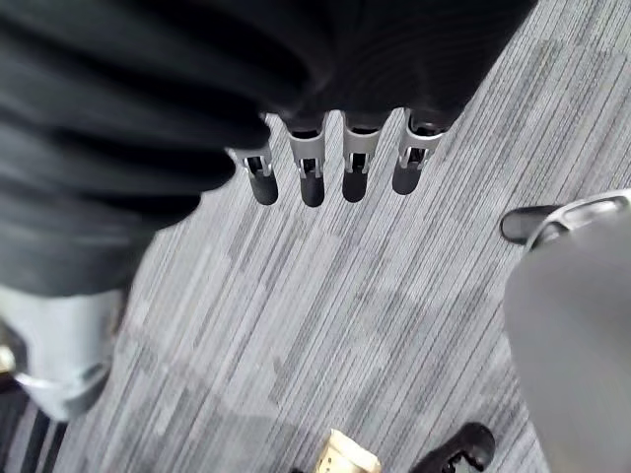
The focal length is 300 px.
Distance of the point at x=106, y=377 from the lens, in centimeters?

13.5

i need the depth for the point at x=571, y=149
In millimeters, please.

497

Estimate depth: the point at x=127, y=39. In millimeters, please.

44

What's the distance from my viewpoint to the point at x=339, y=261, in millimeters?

642

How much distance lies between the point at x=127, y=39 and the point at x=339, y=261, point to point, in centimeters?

60.9

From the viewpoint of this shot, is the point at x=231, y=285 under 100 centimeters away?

yes

